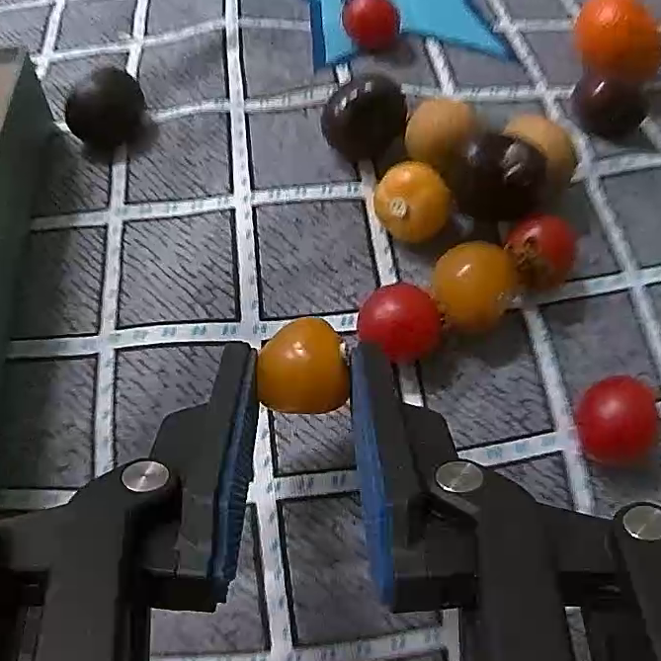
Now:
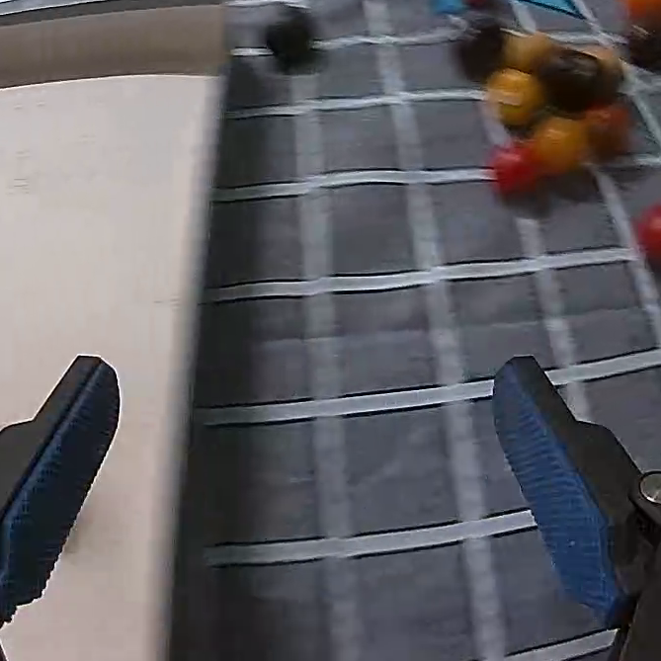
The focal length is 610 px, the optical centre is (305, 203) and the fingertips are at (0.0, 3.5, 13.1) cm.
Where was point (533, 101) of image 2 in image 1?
[437, 208]
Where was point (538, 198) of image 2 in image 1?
[432, 362]
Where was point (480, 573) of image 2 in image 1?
out of view
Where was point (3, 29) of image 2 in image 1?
out of view
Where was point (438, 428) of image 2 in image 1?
out of view
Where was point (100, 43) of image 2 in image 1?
out of view
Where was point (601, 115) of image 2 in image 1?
[534, 234]
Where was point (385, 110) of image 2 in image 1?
[228, 220]
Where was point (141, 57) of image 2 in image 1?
out of view
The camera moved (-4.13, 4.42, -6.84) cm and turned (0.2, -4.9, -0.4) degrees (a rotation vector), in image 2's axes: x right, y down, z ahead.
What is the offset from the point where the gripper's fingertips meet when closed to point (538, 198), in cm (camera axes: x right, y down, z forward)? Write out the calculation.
Match in image 1: (432, 362)
Lens distortion: small
With the camera's turn undone = (432, 362) rotated by (-0.2, 4.9, 0.4) degrees = (487, 369)
Shift in y = 369 - 198 = 171 px
Pixels from centre = 369 - 203 = 166 px
Depth = (focal length × move down - pixels from centre × move ahead) / shift = (610 × 4.42 - 166 × (-6.84)) / 171 = (2696.2 - (-1135.44)) / 171 = 3831.64 / 171 = 22.4 cm
Right of the camera ≈ 9.1 cm
Down from the camera ≈ -0.2 cm
Offset = (right, down, depth) - fingertips = (9.1, -0.2, 22.4) - (0.0, 3.5, 13.1) = (9.1, -3.7, 9.3) cm
Would the fingertips close on that exact spot? no
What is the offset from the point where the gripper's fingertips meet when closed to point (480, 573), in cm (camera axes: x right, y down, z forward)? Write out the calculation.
Match in image 1: out of view, so can't triangulate
Depth ≈ 14.2 cm
Right of the camera ≈ 4.9 cm
Down from the camera ≈ 10.3 cm
Offset = (right, down, depth) - fingertips = (4.9, 10.3, 14.2) - (0.0, 3.5, 13.1) = (4.9, 6.8, 1.1) cm
Would the fingertips close on that exact spot? no
